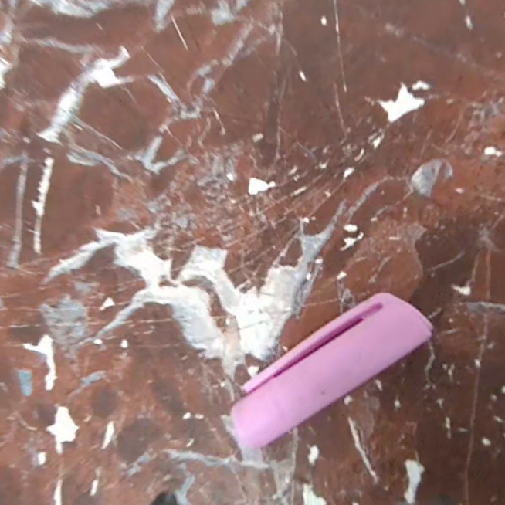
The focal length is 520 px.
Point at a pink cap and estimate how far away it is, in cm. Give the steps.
Pixel: (330, 371)
Opposite edges: (231, 428), (416, 308)
Apparent span = sqrt((416 - 231)**2 + (428 - 308)**2) = 221 px
True span ~ 5.8 cm
Depth = focal length * true span / apparent span = 520 * 5.8 / 221 = 13.6 cm
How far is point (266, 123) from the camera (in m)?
0.169
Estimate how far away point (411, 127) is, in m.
0.157
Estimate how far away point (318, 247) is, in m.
0.158
